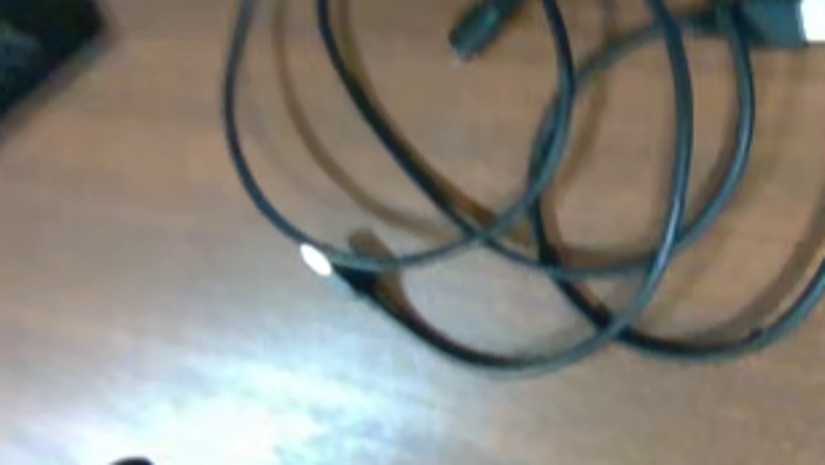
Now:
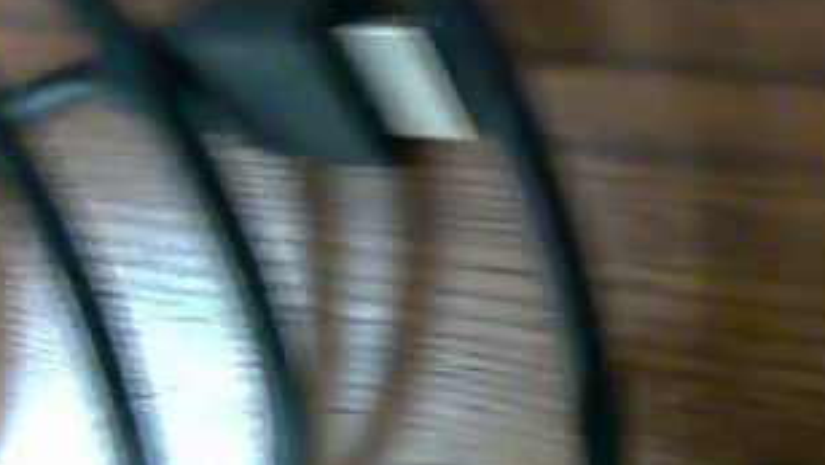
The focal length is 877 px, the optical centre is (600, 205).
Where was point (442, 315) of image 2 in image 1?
[804, 112]
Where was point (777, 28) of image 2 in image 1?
out of view
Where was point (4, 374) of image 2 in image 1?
[588, 150]
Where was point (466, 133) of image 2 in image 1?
out of view
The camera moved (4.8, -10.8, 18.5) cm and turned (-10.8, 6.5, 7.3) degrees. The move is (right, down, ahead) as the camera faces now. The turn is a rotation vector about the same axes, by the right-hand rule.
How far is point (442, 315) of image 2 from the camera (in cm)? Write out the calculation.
Match in image 1: (804, 112)
Lens distortion: small
Without the rotation = (804, 112) rotated by (10.8, -6.5, -7.3) degrees = (683, -77)
Disparity in y = -77 - 315 = -392 px
Pixels from centre = -77 - 205 = -282 px
Depth = (focal length · move down - pixels from centre · move ahead) / disparity = (877 · (-10.8) - (-282) · 18.5) / (-392) = (-9471.6 - (-5217)) / (-392) = -4254.6 / (-392) = 10.9 cm
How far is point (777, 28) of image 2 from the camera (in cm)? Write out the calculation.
Match in image 1: out of view, so can't triangulate
Estimated depth ≈ 8.7 cm
